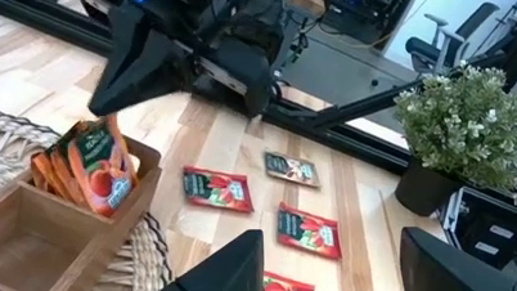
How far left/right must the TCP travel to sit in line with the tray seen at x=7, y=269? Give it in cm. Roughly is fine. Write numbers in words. Left: twenty-one centimetres
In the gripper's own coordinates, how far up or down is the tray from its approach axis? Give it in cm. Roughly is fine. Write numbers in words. Down: ten centimetres
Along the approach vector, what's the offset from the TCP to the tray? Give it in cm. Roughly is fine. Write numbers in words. Fifteen centimetres
